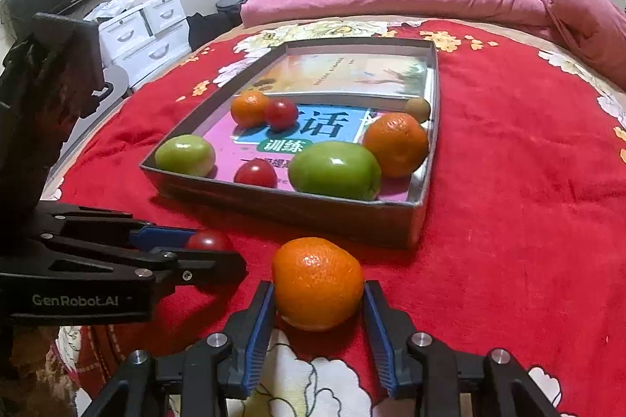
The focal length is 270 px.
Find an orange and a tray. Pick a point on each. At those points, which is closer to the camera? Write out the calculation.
Orange: at (317, 279), depth ≈ 9.9 cm
Tray: at (341, 81), depth ≈ 26.1 cm
Depths: 9.9 < 26.1
Closer to the camera: orange
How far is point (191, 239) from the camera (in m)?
0.15
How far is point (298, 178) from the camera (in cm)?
15.0
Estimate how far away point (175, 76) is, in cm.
45.0
